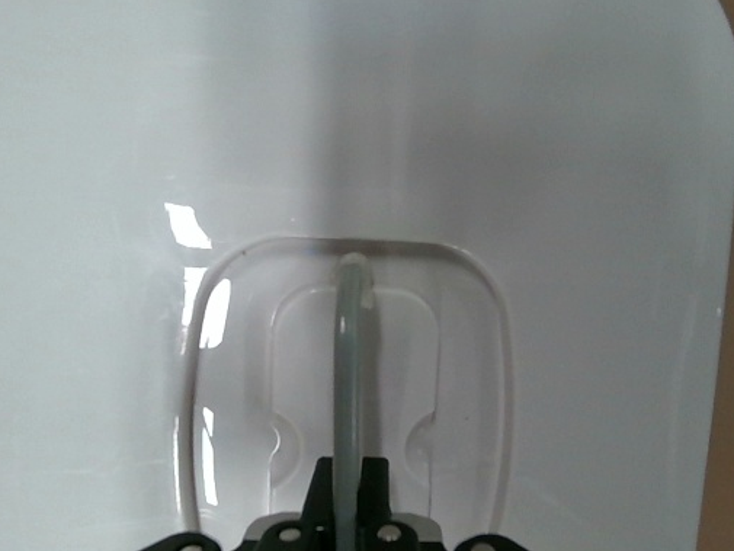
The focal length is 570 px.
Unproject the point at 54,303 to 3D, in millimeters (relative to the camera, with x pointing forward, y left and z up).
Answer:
(175, 95, -8)

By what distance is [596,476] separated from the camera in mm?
201

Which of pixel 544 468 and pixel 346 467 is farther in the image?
pixel 544 468

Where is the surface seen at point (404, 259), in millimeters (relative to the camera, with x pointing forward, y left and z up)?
(187, -13, 5)

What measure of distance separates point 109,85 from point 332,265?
0.283ft

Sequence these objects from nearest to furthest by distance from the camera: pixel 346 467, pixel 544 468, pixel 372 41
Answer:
pixel 346 467
pixel 372 41
pixel 544 468

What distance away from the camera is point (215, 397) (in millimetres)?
186

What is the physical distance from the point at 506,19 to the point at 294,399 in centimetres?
14.1

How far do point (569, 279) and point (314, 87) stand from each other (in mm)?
106

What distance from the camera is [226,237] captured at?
0.180 m

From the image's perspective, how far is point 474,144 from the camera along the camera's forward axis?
183 millimetres

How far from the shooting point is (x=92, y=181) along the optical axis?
0.572 feet

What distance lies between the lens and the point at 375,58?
0.581ft

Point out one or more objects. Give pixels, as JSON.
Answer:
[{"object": "clear handle", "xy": [349, 361]}]

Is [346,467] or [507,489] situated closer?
[346,467]

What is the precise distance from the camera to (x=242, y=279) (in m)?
0.183

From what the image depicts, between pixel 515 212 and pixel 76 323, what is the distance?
0.475 feet

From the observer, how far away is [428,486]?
0.635 ft
